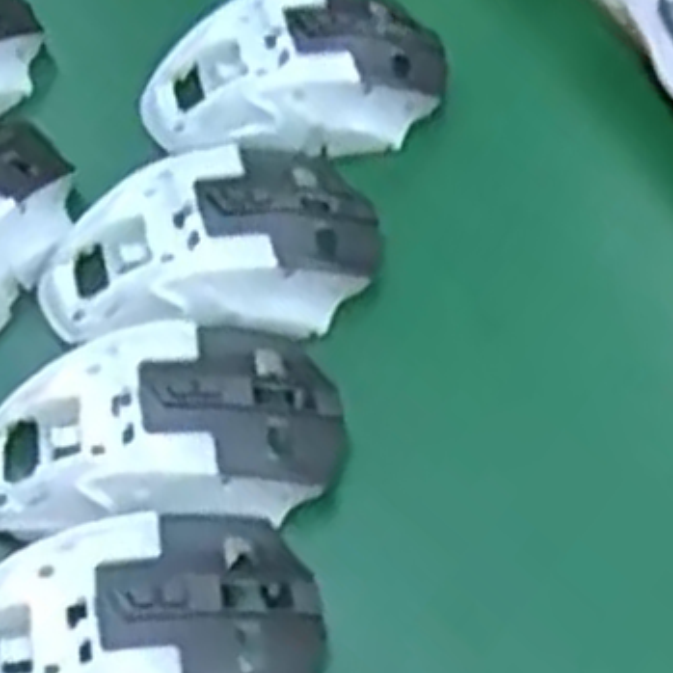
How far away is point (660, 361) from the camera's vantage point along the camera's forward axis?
491 millimetres

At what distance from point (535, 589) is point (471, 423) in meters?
0.062

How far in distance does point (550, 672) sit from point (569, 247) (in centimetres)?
15.7

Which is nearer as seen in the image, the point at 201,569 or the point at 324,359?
the point at 201,569

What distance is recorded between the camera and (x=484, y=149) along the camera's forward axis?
21.62 inches

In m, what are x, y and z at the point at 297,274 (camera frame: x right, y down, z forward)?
(-0.013, -0.021, 0.491)

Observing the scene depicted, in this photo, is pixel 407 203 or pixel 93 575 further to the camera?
pixel 407 203

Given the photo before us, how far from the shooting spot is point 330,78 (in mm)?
533

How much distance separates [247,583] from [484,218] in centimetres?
17.0

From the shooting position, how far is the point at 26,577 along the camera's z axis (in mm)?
421

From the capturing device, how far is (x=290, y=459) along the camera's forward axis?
1.488 ft

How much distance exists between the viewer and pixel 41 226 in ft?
1.648

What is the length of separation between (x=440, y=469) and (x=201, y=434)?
0.266 feet

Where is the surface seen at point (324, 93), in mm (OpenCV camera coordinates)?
(-4, -90, 533)

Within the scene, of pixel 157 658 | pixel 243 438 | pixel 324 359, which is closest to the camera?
pixel 157 658

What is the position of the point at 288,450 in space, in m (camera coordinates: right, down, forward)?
(-0.015, 0.035, 0.456)

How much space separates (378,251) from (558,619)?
14.6cm

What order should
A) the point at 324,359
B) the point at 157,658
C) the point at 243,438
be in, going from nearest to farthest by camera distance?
the point at 157,658 → the point at 243,438 → the point at 324,359

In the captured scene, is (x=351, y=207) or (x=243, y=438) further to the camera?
(x=351, y=207)

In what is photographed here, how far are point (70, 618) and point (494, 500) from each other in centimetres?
13.7

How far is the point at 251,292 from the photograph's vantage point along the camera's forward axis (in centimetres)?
48.8

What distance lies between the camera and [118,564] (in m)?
0.417

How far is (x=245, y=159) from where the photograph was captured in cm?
50.2
